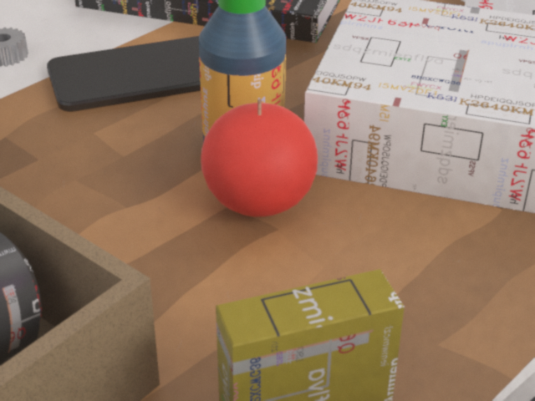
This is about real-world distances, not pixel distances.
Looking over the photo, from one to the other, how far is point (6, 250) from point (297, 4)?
406 mm

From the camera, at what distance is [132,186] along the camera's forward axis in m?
0.635

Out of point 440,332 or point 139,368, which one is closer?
point 139,368

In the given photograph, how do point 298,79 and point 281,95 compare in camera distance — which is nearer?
point 281,95

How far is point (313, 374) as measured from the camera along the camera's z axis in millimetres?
438

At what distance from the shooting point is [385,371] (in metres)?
0.453

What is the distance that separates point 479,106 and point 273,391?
0.252 meters

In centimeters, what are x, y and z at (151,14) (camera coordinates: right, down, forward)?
(-10.0, -16.1, 82.5)

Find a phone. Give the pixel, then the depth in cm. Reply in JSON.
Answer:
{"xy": [125, 74], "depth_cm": 73.5}

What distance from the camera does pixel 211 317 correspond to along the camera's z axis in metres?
0.538

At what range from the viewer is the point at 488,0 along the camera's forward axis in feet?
2.665

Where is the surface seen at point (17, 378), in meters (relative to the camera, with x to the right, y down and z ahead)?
(-0.106, 0.076, 0.406)

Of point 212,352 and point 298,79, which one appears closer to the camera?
point 212,352

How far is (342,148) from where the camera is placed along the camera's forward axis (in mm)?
626

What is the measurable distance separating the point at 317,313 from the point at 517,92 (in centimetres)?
25.9

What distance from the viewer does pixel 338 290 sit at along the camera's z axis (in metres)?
0.437

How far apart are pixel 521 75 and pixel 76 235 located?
1.039 feet

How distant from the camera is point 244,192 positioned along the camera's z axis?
1.881 feet
